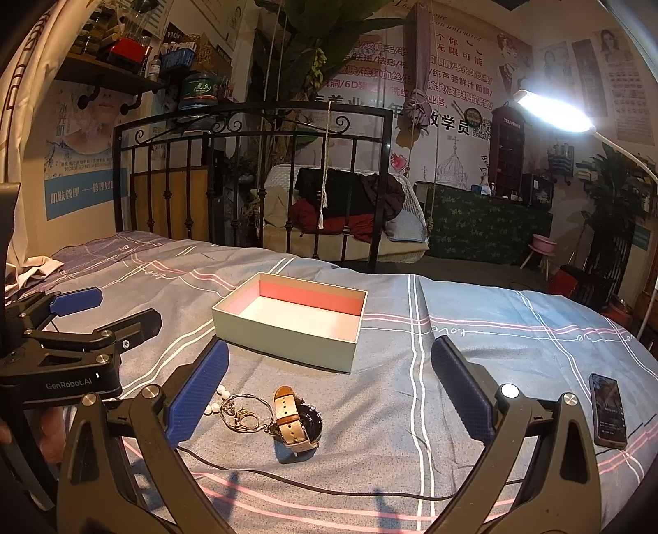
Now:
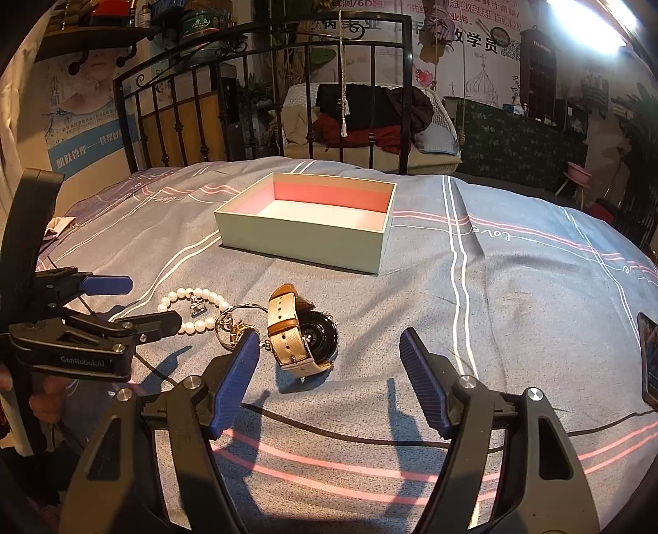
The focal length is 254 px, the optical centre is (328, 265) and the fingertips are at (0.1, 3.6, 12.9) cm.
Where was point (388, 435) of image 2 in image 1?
[363, 489]
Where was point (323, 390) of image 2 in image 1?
[314, 461]
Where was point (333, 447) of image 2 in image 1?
[324, 498]
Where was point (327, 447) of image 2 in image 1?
[320, 498]
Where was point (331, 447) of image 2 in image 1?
[323, 498]
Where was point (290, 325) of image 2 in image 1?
[294, 418]
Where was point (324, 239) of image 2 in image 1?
[306, 344]
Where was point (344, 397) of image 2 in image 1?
[330, 465]
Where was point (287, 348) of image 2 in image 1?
[291, 433]
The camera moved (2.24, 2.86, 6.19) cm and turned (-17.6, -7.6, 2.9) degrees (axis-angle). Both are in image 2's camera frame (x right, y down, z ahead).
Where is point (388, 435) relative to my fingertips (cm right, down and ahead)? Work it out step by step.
Match in image 1: (363, 489)
Lens distortion: too large to triangulate
Estimated depth ≈ 11.4 cm
Right of the camera ≈ 3.3 cm
Down from the camera ≈ 9.4 cm
From the fingertips = (right, down, depth) - fingertips = (3.3, 9.4, 11.4) - (0.1, 3.6, 12.9) = (3.2, 5.8, -1.5) cm
Between the fingers? no
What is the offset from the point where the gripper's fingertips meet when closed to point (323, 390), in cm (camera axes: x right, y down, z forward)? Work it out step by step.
Match in image 1: (314, 461)
Lens distortion: too large to triangulate
Estimated depth ≈ 14.0 cm
Right of the camera ≈ -0.3 cm
Down from the camera ≈ 7.5 cm
From the fingertips = (right, down, depth) - fingertips = (-0.3, 7.5, 14.0) - (0.1, 3.6, 12.9) = (-0.4, 3.9, 1.1) cm
Between the fingers? no
